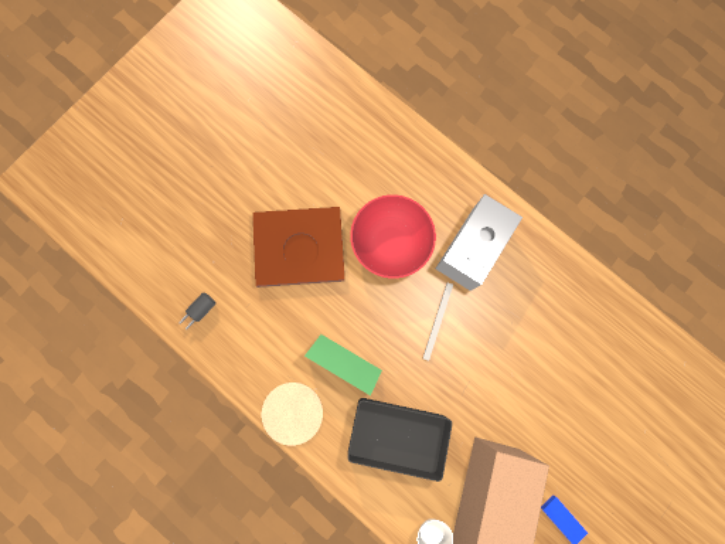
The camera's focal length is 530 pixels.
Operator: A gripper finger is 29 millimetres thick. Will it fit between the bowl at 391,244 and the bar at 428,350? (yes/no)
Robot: yes
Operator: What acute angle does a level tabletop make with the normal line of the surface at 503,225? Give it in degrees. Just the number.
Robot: 90
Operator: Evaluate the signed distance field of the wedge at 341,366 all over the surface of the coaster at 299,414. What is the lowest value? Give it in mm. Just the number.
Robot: 37
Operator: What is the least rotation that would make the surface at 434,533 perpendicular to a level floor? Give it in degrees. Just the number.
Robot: 89
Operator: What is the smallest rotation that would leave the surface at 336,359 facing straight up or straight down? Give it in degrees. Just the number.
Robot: 56
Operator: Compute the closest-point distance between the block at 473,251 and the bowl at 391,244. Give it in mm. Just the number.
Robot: 16
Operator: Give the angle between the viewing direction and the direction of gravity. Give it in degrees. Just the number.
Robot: 9
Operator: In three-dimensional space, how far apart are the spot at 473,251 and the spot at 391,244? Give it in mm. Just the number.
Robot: 130
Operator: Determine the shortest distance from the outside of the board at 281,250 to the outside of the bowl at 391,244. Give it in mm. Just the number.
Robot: 20
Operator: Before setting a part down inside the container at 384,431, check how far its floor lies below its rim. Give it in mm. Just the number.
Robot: 46
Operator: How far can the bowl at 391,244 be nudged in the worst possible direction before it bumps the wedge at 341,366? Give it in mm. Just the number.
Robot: 118
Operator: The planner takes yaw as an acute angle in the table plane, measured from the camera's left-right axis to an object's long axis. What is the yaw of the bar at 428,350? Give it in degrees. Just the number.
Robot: 71
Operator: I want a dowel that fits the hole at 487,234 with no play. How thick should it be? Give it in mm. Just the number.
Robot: 22
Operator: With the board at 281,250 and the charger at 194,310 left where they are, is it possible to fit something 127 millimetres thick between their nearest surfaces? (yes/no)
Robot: no
